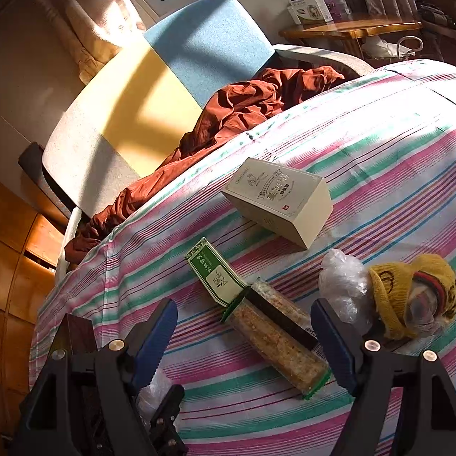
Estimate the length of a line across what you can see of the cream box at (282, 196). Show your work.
Real size ≈ 10.5 cm
Edges: (236, 171), (326, 220)
Size in pixels = sqrt((326 - 236)^2 + (220 - 171)^2) = 102 px
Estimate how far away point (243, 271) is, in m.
0.23
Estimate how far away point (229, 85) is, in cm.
44.4
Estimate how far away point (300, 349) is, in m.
0.15
